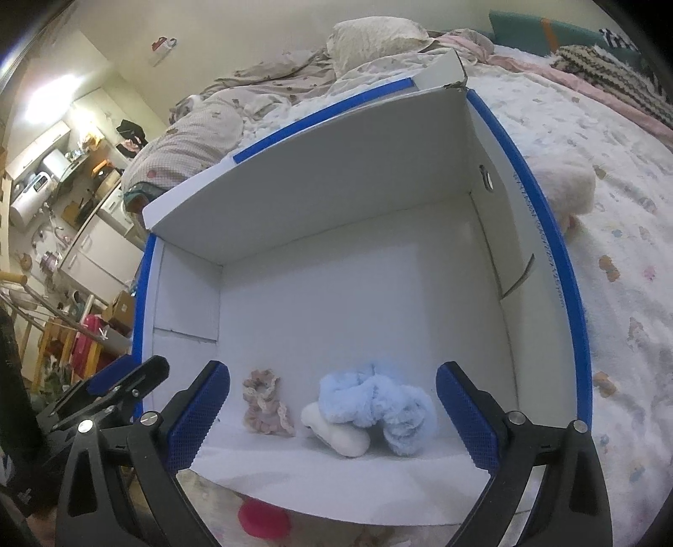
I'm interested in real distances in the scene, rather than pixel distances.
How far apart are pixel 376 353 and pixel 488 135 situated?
0.619 feet

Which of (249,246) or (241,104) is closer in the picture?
(249,246)

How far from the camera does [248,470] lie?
0.467 feet

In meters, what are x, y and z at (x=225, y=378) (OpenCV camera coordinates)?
(-0.048, 0.038, 0.102)

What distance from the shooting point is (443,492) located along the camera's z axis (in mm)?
93

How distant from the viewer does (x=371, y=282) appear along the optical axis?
0.787 feet

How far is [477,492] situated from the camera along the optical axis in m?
0.08

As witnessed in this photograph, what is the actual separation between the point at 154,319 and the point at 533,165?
0.41 metres

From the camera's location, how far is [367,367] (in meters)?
0.20

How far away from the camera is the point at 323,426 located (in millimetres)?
175

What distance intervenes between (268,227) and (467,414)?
252 mm

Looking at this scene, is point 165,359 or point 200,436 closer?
point 200,436

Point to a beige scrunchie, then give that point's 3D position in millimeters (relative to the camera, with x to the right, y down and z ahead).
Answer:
[265,403], at (-69, 111, 235)

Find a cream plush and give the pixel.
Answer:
[564, 189]

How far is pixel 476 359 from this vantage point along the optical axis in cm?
18.2

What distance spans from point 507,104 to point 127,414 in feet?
2.39

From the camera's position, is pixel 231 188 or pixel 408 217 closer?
pixel 231 188

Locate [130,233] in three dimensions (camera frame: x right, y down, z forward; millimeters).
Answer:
(-828, -235, 788)

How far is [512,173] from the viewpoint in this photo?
0.10 meters
